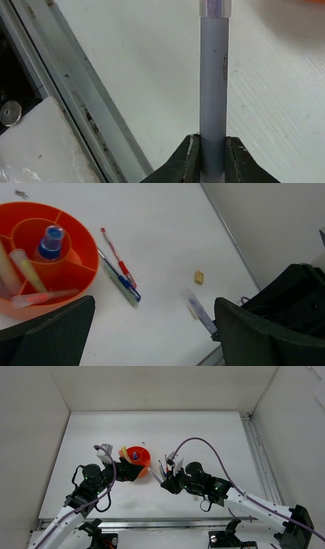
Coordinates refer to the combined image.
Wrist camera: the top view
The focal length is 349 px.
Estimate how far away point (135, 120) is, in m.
0.354
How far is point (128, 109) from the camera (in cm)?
35.9
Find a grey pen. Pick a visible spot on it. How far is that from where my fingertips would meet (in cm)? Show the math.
Where the fingertips would meet: at (211, 143), depth ~ 14.9 cm
Grey pen: at (214, 43), depth ~ 13.2 cm
Ahead = object depth - fingertip depth = 13.2 - 14.9 = -1.7 cm
Right of the fingertips ~ 0.1 cm
Down from the fingertips ~ -4.0 cm
Straight-line distance = sqrt(ahead**2 + right**2 + down**2) = sqrt((-1.7)**2 + 0.1**2 + (-4.0)**2) = 4.3 cm
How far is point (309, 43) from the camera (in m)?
0.326
